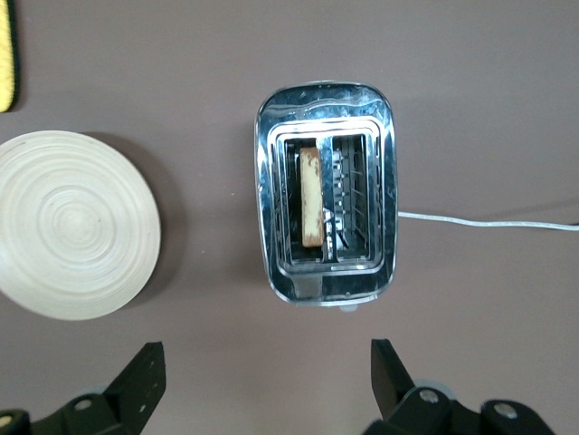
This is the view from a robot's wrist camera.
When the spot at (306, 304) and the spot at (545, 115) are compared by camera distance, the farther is the spot at (545, 115).
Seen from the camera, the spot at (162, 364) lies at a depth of 147 mm.
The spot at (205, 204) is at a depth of 575 mm.
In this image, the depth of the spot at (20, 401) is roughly 646 mm.
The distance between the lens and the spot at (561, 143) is 543 mm.
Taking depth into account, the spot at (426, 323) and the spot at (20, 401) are 755 mm apart.
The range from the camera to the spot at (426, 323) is 600 mm.
